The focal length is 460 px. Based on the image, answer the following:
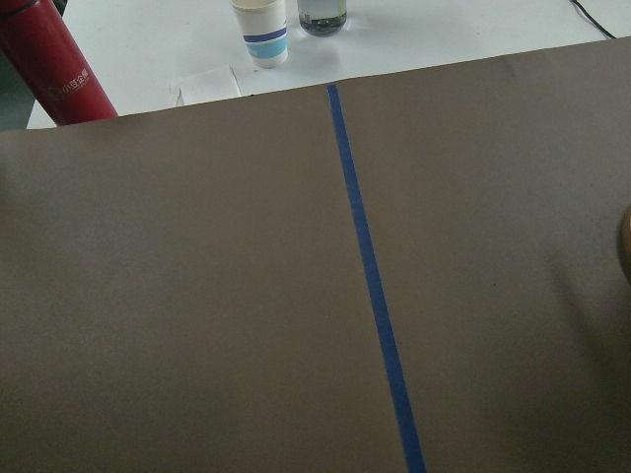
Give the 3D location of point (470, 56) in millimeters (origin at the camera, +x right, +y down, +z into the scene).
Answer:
(203, -240, 602)

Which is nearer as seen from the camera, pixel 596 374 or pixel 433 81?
pixel 596 374

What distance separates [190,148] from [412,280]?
0.232 m

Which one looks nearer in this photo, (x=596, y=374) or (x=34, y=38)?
(x=596, y=374)

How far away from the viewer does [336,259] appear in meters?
0.339

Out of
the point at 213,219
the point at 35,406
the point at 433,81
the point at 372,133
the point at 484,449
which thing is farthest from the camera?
the point at 433,81

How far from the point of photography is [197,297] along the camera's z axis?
1.093 ft

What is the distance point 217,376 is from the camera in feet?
0.986

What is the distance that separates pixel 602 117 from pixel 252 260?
31.7cm

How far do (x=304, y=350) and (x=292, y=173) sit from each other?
0.154m

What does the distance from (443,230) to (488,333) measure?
8.4 cm

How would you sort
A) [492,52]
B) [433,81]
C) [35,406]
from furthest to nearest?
[492,52]
[433,81]
[35,406]

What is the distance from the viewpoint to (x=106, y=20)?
2.408 ft

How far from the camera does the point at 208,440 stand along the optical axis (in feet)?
0.917

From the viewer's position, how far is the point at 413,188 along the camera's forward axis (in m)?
0.367

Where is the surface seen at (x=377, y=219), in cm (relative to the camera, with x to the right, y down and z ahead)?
(4.7, -1.5, 35.5)

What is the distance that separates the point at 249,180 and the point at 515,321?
0.756ft

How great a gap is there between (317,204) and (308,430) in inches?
6.68

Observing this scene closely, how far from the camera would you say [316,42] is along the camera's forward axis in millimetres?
649

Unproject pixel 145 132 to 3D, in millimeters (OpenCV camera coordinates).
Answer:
(-161, -101, 432)

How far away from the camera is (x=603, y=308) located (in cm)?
30.1

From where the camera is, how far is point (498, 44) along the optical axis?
61.1 cm
